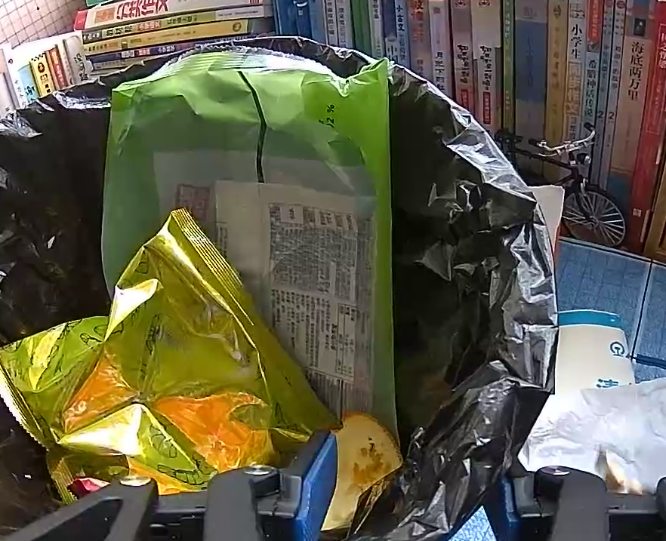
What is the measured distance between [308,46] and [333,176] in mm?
72

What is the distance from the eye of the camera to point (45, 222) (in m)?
0.290

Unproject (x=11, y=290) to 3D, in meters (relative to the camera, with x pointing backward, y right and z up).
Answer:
(-0.274, -0.178, -0.008)

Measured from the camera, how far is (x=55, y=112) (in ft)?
0.906

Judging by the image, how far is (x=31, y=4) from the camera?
624 mm

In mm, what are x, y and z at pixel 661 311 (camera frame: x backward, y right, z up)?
(-386, 257, -30)

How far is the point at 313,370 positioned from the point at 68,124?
19.0 centimetres

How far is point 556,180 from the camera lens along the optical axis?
440mm

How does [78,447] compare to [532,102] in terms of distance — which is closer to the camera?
[78,447]

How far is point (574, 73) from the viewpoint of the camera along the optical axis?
40.8cm

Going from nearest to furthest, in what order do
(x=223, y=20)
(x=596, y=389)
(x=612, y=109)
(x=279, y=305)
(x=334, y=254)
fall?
(x=334, y=254) → (x=279, y=305) → (x=596, y=389) → (x=612, y=109) → (x=223, y=20)

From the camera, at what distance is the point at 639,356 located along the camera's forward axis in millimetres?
362

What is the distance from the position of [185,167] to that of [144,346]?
92mm

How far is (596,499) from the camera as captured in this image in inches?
3.10

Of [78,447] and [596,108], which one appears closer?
[78,447]

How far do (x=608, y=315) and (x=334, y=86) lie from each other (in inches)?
11.26

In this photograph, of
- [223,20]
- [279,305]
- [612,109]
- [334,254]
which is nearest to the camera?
[334,254]

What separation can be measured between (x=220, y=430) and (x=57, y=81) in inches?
17.77

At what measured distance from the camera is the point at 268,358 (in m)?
0.273

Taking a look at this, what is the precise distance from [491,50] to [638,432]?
1.045 feet

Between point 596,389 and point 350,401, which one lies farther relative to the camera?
point 596,389

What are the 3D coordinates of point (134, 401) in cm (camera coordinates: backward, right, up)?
(-26.6, -10.2, -6.4)

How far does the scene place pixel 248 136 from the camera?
250 millimetres
